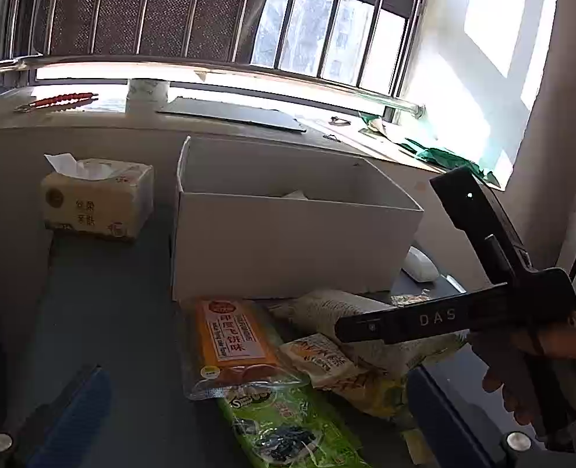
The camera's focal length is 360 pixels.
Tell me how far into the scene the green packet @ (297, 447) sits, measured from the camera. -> 20.4 centimetres
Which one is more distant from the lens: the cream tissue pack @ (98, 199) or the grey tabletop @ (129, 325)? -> the cream tissue pack
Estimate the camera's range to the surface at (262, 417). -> 21.9 centimetres
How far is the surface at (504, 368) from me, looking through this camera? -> 19.4 centimetres
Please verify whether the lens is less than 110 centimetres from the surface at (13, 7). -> yes
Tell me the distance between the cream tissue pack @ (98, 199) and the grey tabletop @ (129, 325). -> 17.4 centimetres
